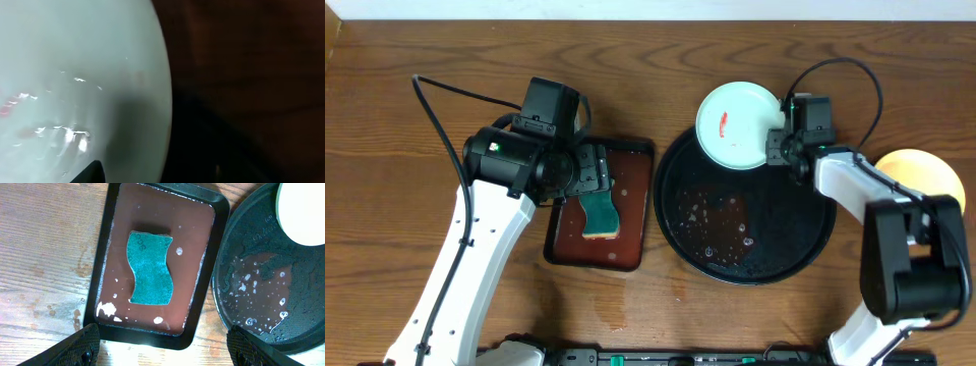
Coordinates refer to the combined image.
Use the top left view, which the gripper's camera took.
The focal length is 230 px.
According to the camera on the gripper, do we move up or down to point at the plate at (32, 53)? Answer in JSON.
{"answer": "up"}
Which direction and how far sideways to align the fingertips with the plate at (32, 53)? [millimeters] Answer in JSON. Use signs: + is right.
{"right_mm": -59}
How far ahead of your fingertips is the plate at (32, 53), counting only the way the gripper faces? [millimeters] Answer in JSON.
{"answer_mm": 40}
